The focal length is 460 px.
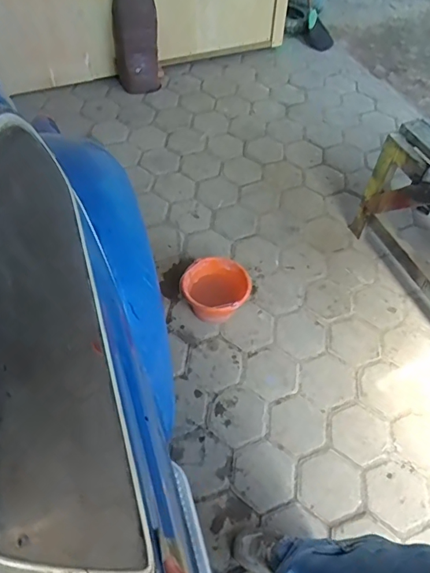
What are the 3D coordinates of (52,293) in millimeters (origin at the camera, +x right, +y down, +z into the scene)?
(-175, 8, 492)

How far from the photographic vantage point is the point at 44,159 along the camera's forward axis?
692mm

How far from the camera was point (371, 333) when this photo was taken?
172.4 centimetres

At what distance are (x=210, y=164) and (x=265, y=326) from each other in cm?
90.9

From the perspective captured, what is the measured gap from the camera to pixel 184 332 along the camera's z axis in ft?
5.488

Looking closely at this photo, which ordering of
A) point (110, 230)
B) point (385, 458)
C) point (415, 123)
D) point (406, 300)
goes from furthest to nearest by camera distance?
point (406, 300)
point (415, 123)
point (385, 458)
point (110, 230)

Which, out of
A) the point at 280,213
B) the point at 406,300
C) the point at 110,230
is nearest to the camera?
the point at 110,230

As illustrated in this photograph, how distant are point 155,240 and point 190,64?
1.281 metres

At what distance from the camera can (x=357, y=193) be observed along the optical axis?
2.175m

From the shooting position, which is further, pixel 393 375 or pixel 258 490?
pixel 393 375

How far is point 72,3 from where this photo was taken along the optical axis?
2.089m

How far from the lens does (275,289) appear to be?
5.997 ft

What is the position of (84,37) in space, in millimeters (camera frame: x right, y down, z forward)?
(-632, -1205, 2208)

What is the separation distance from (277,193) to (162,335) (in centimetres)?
122.0

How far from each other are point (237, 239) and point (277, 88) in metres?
1.049

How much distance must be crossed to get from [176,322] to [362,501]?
837mm

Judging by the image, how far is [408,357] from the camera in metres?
1.672

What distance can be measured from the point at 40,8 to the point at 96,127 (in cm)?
54.4

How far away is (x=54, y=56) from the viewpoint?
2215 millimetres

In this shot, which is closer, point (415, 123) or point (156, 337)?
point (156, 337)

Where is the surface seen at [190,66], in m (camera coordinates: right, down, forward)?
(-0.139, -1.248, 2.594)

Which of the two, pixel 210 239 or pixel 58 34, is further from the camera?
pixel 58 34

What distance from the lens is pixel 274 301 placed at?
1.794 metres
